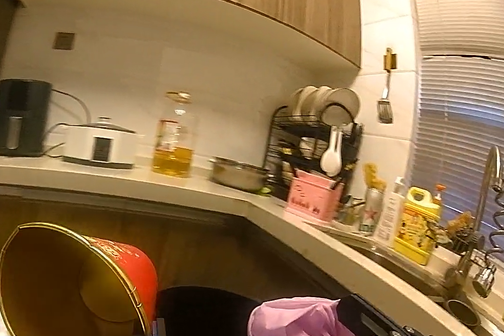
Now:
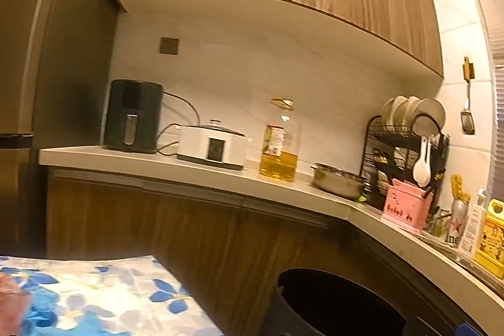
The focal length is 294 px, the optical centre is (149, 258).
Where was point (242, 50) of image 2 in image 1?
[141, 43]
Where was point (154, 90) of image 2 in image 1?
[42, 89]
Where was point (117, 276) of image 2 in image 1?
out of view
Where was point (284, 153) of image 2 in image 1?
[177, 148]
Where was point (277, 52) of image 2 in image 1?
[179, 44]
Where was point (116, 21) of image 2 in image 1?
[12, 16]
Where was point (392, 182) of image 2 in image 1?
[297, 173]
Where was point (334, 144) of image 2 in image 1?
[236, 136]
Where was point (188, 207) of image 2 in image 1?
[68, 214]
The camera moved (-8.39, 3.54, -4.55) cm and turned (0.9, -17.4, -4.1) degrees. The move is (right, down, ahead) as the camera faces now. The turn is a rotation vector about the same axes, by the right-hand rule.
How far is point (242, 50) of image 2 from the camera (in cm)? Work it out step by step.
Match in image 1: (141, 43)
Lens distortion: too large to triangulate
Depth by eye ≈ 107.8 cm
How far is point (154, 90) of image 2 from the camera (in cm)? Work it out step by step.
Match in image 1: (42, 89)
Lens distortion: too large to triangulate
Depth by eye ≈ 106.1 cm
